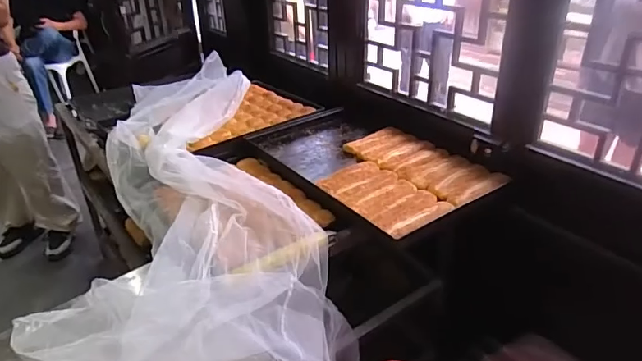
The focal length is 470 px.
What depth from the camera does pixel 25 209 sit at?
6.965 feet

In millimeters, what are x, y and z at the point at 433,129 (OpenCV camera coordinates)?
(312, -143, 1304)

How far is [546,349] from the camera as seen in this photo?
1.19 metres

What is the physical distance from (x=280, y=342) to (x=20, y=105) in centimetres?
167.2

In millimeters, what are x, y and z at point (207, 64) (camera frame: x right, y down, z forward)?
(-420, -429, 1734)

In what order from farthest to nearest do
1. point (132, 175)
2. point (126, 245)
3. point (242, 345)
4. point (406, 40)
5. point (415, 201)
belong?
point (126, 245) → point (406, 40) → point (132, 175) → point (415, 201) → point (242, 345)

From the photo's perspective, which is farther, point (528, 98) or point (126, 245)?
point (126, 245)

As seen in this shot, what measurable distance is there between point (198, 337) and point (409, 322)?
0.87m

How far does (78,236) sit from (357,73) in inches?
59.78

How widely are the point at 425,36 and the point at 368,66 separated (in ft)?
0.79

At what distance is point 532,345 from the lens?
120.3 centimetres

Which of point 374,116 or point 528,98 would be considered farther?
point 374,116

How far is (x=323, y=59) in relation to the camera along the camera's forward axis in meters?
1.66

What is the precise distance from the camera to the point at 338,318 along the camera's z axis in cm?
99.9

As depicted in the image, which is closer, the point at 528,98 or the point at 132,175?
the point at 528,98

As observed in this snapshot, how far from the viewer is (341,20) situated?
1487 mm

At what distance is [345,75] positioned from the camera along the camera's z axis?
153.3 centimetres

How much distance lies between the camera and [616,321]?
3.478 feet

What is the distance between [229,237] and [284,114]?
2.198ft

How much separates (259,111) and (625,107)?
3.336ft

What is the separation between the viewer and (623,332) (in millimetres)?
1046

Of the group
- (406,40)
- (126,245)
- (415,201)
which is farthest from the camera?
(126,245)

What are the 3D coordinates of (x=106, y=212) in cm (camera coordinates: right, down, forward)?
(-85.1, 12.9, 186.0)
